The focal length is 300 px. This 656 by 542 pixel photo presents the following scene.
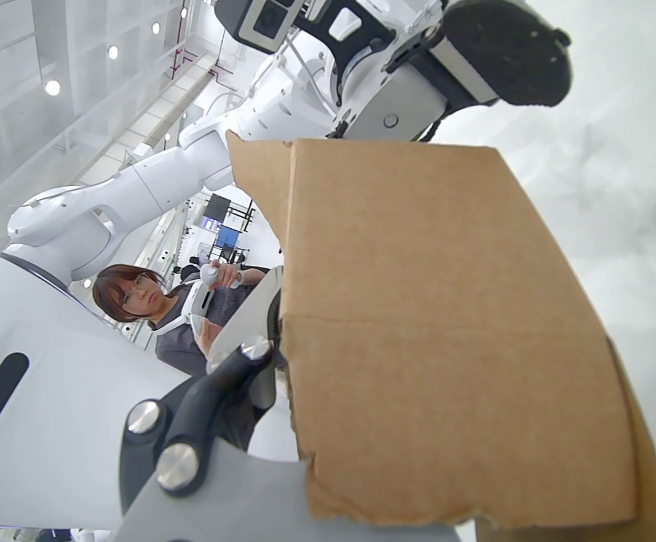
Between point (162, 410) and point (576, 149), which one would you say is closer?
point (162, 410)

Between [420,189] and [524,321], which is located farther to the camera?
[420,189]

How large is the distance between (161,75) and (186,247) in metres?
3.62

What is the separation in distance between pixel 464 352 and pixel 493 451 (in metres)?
0.02

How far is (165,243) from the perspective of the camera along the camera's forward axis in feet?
17.39

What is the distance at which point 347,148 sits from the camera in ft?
0.35

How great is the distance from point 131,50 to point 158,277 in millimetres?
6071

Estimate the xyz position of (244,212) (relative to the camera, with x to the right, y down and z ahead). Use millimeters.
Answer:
(-1633, -1149, 5476)

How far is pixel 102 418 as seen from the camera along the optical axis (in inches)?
11.51

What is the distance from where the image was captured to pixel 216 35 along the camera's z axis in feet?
18.49

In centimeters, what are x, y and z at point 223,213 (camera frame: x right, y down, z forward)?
(-204.2, -112.8, 545.3)

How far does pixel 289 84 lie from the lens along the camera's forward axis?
29.8cm

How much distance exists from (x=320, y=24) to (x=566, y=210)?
0.886ft

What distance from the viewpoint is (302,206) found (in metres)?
0.09

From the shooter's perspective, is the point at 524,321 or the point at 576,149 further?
the point at 576,149

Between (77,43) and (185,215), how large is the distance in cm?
309.0

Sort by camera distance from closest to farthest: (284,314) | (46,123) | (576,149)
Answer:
1. (284,314)
2. (576,149)
3. (46,123)

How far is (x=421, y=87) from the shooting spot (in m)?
0.15

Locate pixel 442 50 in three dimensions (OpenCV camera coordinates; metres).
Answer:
(0.051, -0.098, 0.125)

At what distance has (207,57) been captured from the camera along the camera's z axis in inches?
227.50

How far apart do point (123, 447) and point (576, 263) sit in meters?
0.33

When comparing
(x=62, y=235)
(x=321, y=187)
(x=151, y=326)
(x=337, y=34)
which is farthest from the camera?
(x=151, y=326)

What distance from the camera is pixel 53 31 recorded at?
319.6 cm
